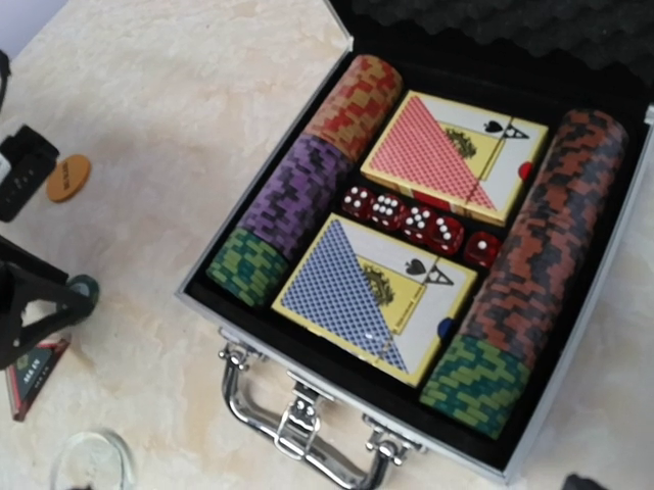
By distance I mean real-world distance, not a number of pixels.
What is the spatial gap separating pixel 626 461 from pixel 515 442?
0.062 m

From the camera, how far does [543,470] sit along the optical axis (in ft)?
0.730

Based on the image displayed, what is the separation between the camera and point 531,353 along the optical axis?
0.215 meters

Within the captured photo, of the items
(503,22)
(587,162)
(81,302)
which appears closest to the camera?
(587,162)

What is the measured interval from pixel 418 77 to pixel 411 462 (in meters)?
0.224

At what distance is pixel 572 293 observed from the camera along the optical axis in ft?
0.743

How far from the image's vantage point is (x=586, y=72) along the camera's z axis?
0.259 metres

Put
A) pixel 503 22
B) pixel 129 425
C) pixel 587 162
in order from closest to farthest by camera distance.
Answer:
1. pixel 587 162
2. pixel 503 22
3. pixel 129 425

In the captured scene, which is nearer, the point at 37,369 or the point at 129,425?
the point at 129,425

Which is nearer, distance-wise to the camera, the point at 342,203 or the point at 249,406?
the point at 249,406

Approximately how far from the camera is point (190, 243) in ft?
1.161

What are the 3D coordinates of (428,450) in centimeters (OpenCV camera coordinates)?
(5.3, 10.1, 24.4)

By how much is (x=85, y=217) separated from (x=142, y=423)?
18.6 centimetres

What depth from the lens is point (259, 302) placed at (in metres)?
0.280

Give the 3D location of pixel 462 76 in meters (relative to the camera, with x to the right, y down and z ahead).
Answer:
(0.083, -0.100, 0.295)

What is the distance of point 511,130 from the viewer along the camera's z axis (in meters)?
0.281

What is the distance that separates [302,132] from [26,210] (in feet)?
0.957

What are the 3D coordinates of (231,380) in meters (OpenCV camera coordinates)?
(-0.048, 0.072, 0.272)

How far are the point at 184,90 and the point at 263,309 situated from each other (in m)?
0.246

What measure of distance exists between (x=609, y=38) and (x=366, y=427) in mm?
233

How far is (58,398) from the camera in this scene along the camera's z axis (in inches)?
13.01

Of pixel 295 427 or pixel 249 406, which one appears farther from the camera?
pixel 249 406

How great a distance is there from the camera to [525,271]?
0.736ft
